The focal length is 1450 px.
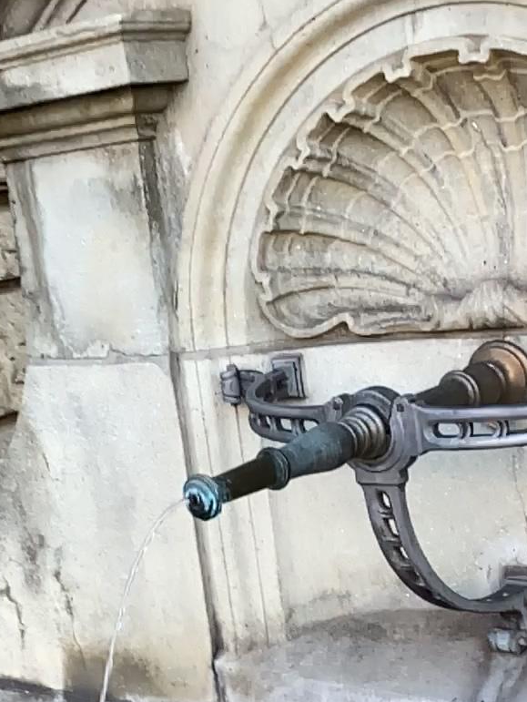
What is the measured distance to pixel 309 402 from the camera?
1.79m

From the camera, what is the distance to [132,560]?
2.15 meters

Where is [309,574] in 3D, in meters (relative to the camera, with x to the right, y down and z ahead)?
(0.06, 0.31, 2.00)

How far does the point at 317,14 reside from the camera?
1.79m

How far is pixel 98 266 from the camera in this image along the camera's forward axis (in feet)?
6.85

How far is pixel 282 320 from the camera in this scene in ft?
6.46

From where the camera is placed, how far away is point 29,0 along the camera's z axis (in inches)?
81.0

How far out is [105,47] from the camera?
1.93 m

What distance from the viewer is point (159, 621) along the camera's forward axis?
2.13 m

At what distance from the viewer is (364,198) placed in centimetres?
189
